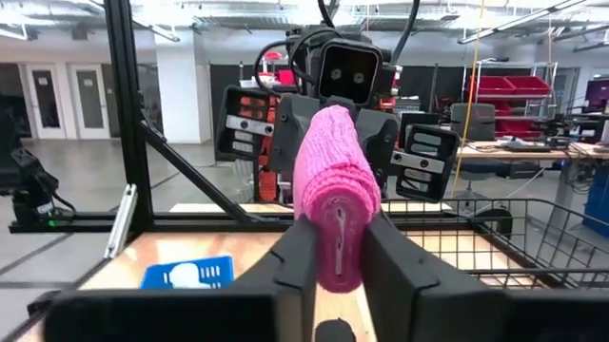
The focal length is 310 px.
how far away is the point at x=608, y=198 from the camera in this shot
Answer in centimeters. The depth is 237 centimeters.
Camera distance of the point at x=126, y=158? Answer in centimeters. It's 63 centimeters away.
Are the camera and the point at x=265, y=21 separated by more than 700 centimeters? no
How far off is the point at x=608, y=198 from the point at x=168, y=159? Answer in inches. ~125 inches
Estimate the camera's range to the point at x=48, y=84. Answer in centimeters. Around 472 centimeters.
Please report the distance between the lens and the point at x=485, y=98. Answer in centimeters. It's about 363 centimeters away.
